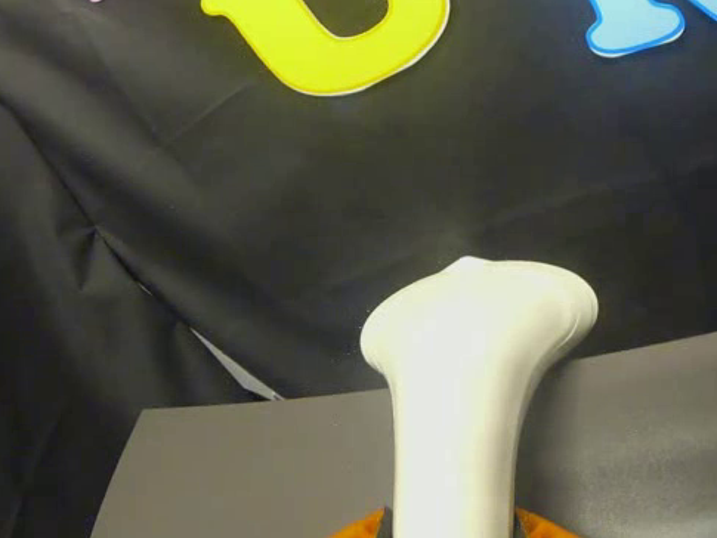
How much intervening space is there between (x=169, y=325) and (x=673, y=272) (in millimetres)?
878

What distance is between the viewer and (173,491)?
0.33 m

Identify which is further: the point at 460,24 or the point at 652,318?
the point at 652,318

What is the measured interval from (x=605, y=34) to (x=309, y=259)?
56.1 cm

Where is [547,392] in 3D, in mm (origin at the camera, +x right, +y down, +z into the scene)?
(87, 65, 205)

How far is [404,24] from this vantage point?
522 mm

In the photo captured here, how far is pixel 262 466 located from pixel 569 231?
52.3 centimetres

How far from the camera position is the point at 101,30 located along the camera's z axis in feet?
1.98

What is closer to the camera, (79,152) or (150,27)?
(150,27)

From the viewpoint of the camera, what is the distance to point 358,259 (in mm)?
750

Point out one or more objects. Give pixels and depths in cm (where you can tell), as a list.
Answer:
- grey board (702, 460): 13.5 cm
- white garment steamer (459, 460)

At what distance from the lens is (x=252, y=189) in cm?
72.1

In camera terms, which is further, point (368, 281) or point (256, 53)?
point (368, 281)

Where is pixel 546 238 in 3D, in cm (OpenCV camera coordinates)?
(25.7, -5.2, 63.3)

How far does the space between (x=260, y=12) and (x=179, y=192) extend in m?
0.35

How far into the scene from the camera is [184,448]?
0.36 meters

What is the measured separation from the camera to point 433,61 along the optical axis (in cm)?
54.0

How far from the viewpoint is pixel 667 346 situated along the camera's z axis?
0.18m
